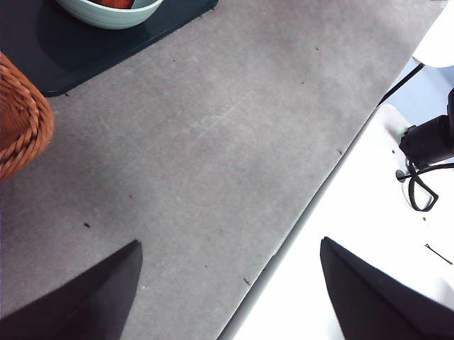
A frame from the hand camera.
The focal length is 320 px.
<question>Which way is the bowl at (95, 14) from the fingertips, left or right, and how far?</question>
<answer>Probably 12.5 centimetres left.</answer>
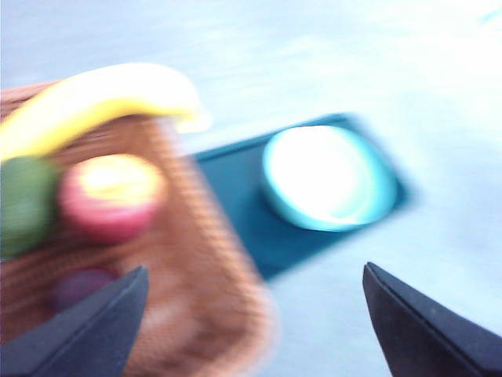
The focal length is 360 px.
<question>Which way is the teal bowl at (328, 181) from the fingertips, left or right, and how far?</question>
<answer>Probably 7.9 centimetres right.</answer>
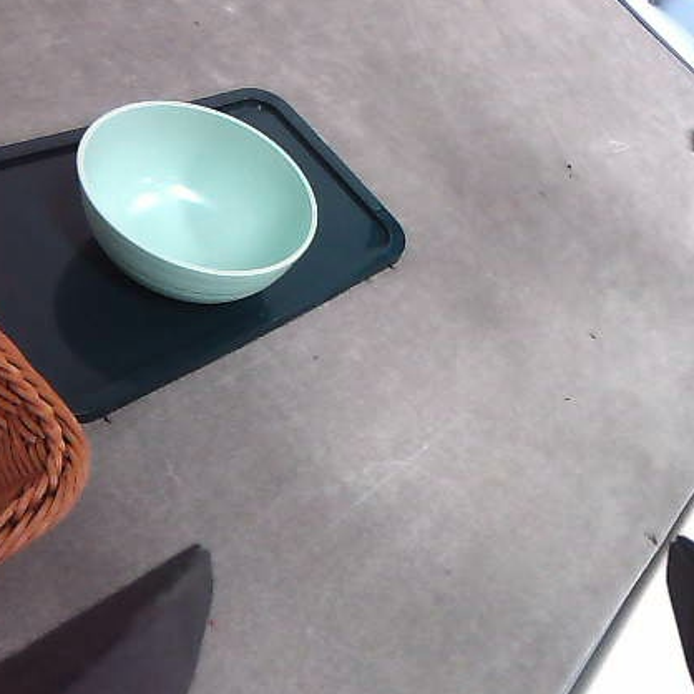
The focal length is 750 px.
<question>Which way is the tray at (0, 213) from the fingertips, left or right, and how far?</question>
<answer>Probably 23.5 centimetres left.</answer>
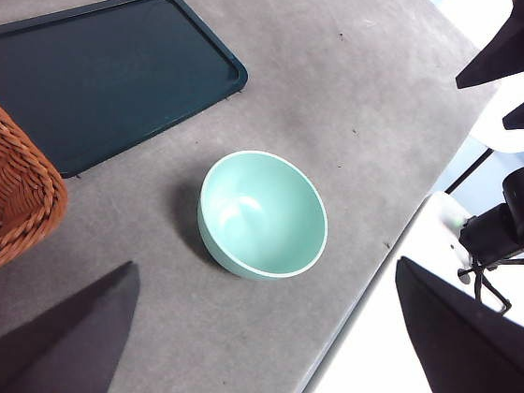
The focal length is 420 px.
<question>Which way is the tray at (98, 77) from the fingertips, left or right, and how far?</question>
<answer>Probably 17.1 centimetres left.</answer>
